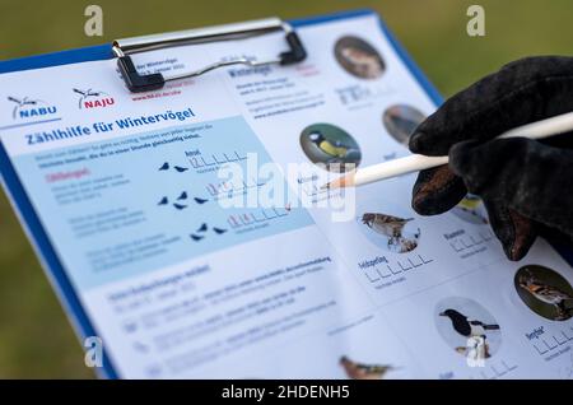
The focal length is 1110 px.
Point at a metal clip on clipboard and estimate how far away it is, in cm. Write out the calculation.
Position in the image: (201, 38)
Opposite edges: (117, 64), (296, 36)
Apparent size = √((296 - 117)² + (64 - 36)²) = 181 px
True size ≈ 9.4 cm
Distance from the camera = focal length · true size / apparent size = 1110 · 9.4 / 181 = 57.6 cm
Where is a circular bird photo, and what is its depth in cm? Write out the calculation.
Position in the image: (467, 327)
Opposite edges: (438, 302), (495, 352)
Apparent size = √((495 - 438)² + (352 - 302)²) = 76 px
True size ≈ 3.5 cm
Distance from the camera = focal length · true size / apparent size = 1110 · 3.5 / 76 = 51.1 cm
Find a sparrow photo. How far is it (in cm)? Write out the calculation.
Position in the image: (359, 57)
Opposite edges: (336, 42), (382, 73)
Apparent size = √((382 - 336)² + (73 - 42)²) = 55 px
True size ≈ 3.1 cm
Distance from the camera = focal length · true size / apparent size = 1110 · 3.1 / 55 = 62.6 cm
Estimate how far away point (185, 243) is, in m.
0.499
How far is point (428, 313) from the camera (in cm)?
51.8
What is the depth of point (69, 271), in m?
0.475
